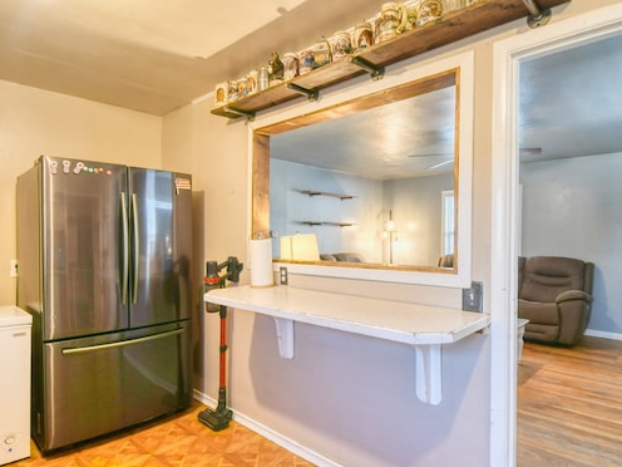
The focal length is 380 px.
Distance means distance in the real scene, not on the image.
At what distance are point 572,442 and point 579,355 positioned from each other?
2246 mm

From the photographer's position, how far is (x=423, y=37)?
1.54m

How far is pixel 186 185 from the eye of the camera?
2.76 meters

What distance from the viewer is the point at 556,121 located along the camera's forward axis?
11.5 feet

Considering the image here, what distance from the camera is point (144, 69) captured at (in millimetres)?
2558

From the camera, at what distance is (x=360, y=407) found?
1.92 m

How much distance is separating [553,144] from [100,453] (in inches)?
205

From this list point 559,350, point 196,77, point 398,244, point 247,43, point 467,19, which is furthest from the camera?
point 398,244

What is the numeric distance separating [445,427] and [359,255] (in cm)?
425

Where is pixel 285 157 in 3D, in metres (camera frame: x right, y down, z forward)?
(-0.35, -1.07, 5.38)

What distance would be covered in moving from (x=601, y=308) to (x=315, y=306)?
511 centimetres

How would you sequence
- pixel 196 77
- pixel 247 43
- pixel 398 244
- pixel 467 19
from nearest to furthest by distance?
pixel 467 19 < pixel 247 43 < pixel 196 77 < pixel 398 244

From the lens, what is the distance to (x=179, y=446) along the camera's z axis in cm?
236

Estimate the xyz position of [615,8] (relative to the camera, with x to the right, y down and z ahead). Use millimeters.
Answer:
(1002, -741, 1191)

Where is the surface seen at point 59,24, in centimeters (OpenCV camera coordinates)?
(-129, -108, 204)

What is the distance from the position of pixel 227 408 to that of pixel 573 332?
4063mm

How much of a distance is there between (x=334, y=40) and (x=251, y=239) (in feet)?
4.29

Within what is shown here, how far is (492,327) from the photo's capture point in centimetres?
146

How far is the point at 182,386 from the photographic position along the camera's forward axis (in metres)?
2.76

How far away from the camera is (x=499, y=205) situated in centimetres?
144

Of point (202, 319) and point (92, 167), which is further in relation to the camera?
point (202, 319)

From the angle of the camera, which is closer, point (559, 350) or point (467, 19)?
point (467, 19)
